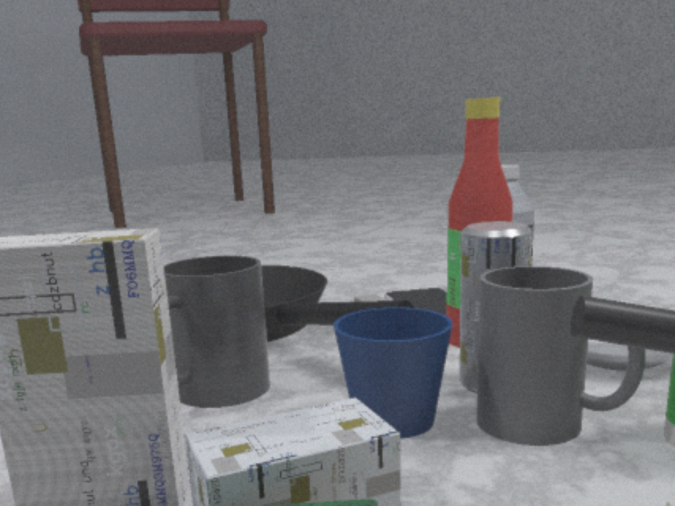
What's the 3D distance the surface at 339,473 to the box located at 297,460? 2.6 cm
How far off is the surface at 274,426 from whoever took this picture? 37.0 cm
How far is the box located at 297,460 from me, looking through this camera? 33.3 cm
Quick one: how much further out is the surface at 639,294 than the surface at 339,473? 48.0 cm
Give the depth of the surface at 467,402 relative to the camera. 52.7 cm
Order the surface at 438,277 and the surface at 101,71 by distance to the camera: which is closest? the surface at 438,277
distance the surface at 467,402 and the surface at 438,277 44.4 cm
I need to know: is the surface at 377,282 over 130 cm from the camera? nope
